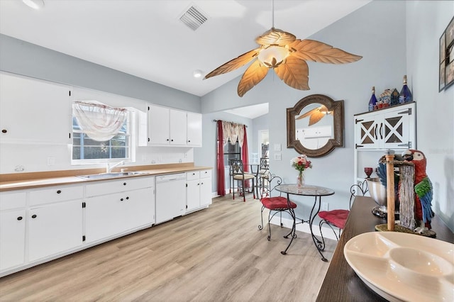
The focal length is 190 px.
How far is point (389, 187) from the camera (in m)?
0.830
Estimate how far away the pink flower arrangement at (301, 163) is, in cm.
255.7
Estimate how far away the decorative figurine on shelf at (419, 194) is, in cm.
85.3
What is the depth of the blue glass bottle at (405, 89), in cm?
198.8
